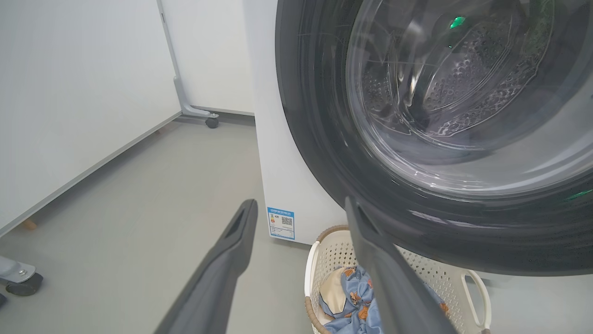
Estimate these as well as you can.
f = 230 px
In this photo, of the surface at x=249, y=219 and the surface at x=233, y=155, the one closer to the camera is the surface at x=249, y=219.
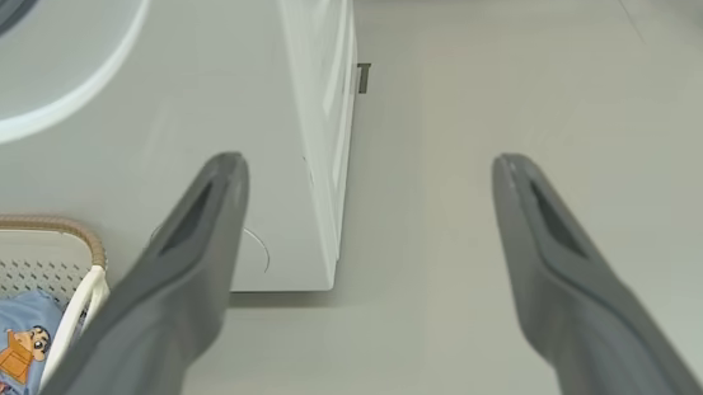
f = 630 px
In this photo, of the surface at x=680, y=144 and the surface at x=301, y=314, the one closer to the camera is the surface at x=301, y=314.
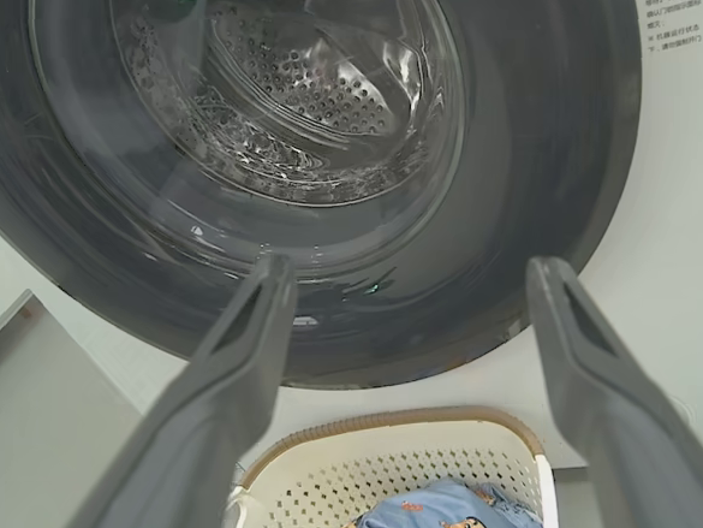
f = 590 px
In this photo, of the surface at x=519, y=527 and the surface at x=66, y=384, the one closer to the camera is the surface at x=519, y=527.
